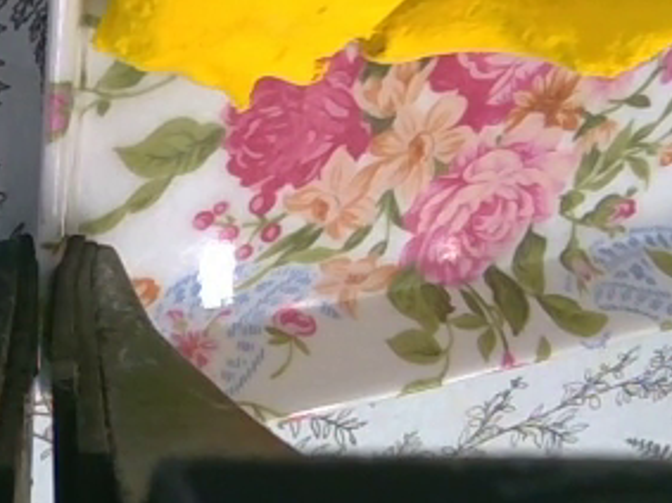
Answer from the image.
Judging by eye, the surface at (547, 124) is 189 millimetres from the camera.
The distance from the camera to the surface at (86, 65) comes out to 133 millimetres.
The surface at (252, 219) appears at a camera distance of 166 millimetres.
